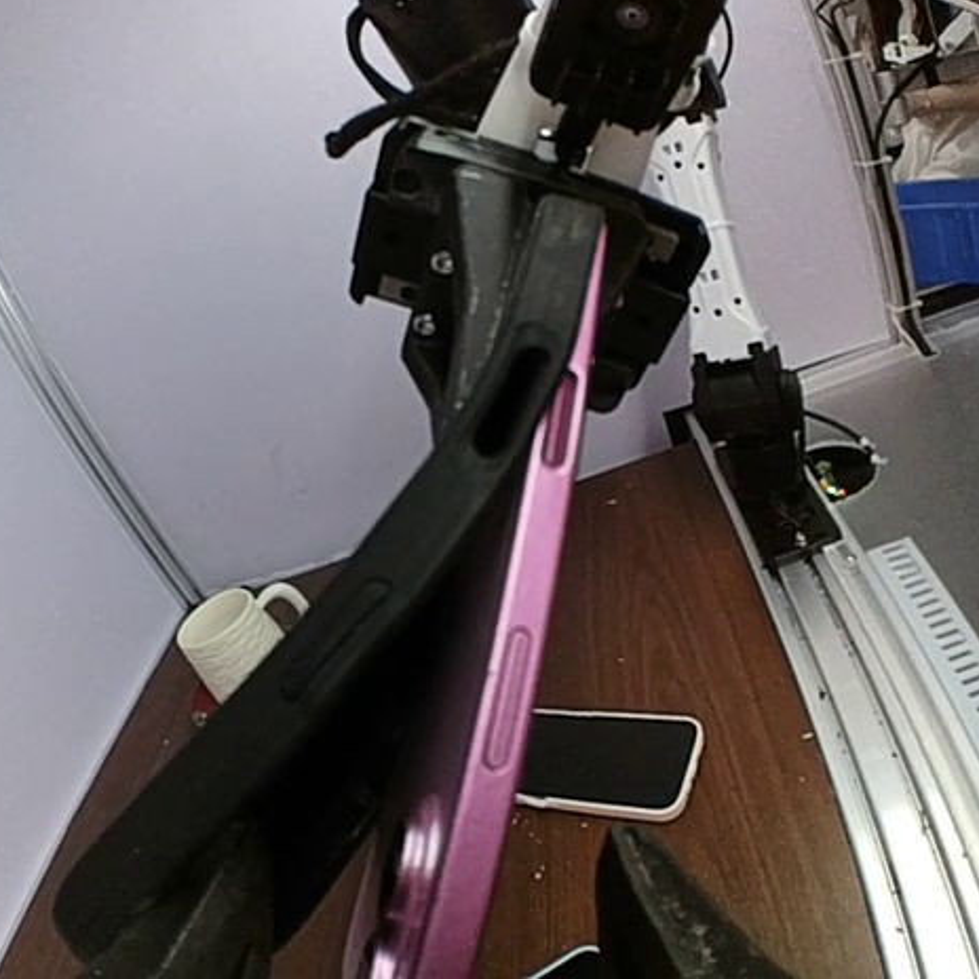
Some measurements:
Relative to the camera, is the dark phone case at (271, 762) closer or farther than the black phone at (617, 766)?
closer

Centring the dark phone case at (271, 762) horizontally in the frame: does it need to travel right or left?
right

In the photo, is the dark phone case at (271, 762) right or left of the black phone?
left

